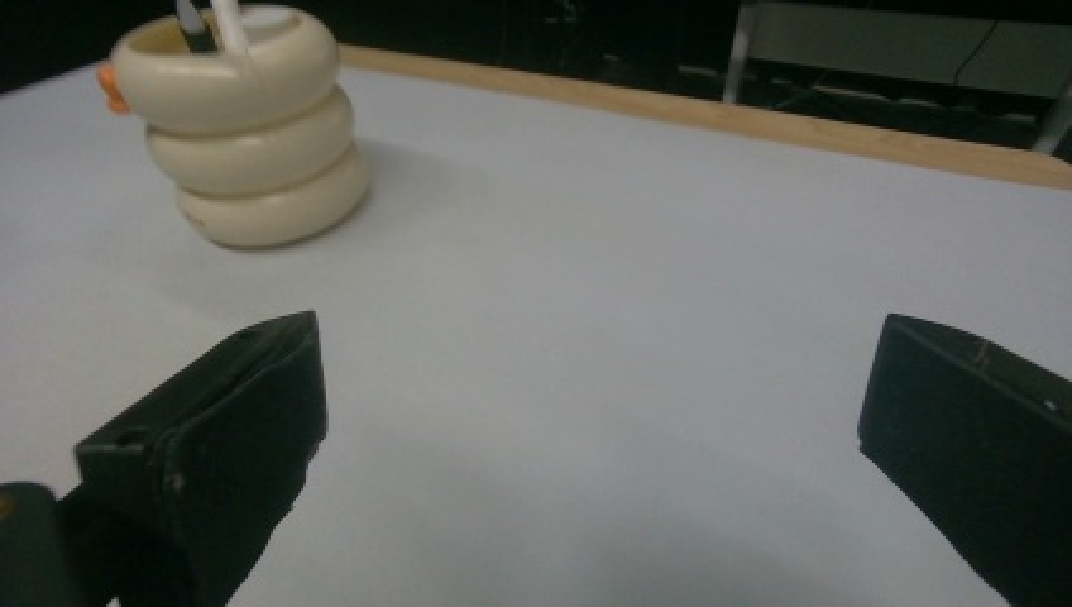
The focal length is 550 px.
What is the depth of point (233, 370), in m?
0.067
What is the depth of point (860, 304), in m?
0.249
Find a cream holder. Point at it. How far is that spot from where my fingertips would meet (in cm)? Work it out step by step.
Where the fingertips would meet: at (578, 335), depth: about 11.2 cm
Cream holder: at (246, 112), depth: about 24.2 cm
Forward = object depth - fingertip depth = 24.2 - 11.2 = 13.0 cm
Right of the fingertips: about -13.7 cm
Down from the fingertips: about -9.1 cm
Distance = sqrt(forward^2 + right^2 + down^2) = sqrt(13.0^2 + (-13.7)^2 + (-9.1)^2) = 21.0 cm
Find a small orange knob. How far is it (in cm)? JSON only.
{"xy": [104, 72], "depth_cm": 24.3}
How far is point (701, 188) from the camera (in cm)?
32.6
